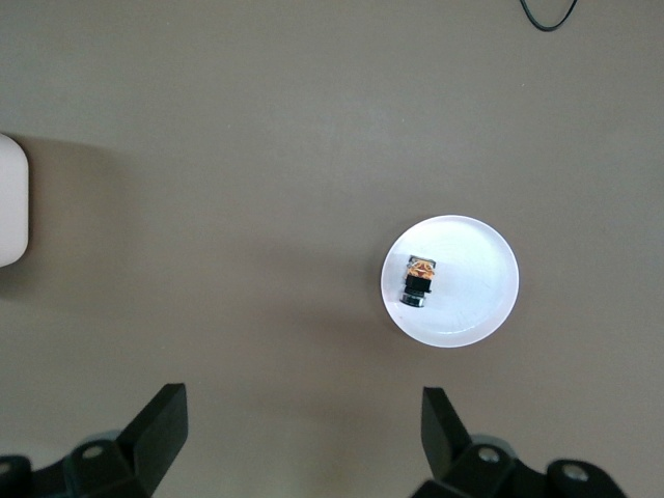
1. From the camera's point of view, is the spot at x=283, y=293 more than 9.4 inches away?
Yes.
2. Could you figure out which of the spot at x=214, y=364 and the spot at x=526, y=161 is farther away?
The spot at x=214, y=364.
3. What depth does the camera see the spot at x=4, y=369 at in inches?
About 25.4 inches.
4. For this image, determine the depth of the spot at x=546, y=53. Use inches.
About 20.1 inches.
5. How far is the spot at x=17, y=23 from where the picture was taken in inches?
About 22.2 inches.
6. What's the length of the vector from the spot at x=283, y=293 to the spot at x=214, y=364 in inches?
About 6.3 inches.
7. I need to know: is the spot at x=363, y=278 over 10 inches from the camera?
Yes.
8. What distance separates the spot at x=4, y=369 from the spot at x=363, y=278 in inches?
About 23.7 inches.
